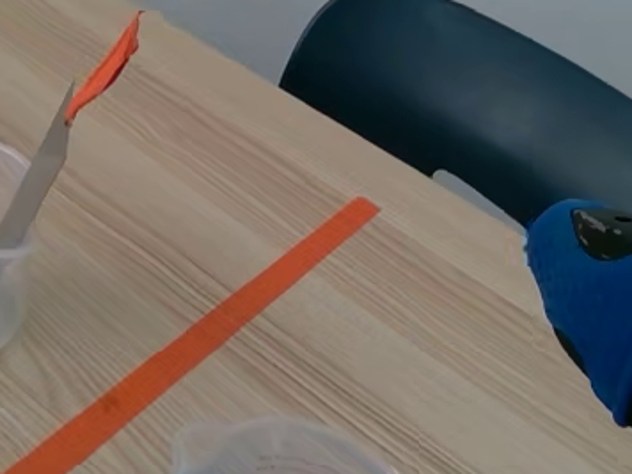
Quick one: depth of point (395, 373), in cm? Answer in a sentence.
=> The camera is separated from point (395, 373) by 40.0 centimetres.
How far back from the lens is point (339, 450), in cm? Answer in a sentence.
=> The depth of point (339, 450) is 26.3 centimetres.
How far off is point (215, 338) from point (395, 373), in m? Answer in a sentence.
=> The vector from point (395, 373) to point (215, 338) has a length of 0.104 metres.
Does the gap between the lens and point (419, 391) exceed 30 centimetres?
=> yep
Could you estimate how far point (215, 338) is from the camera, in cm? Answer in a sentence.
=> Relative to the camera, point (215, 338) sits at a depth of 39.1 centimetres.
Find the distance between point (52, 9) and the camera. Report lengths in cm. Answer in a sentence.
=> From the lens, point (52, 9) is about 60.3 centimetres away.
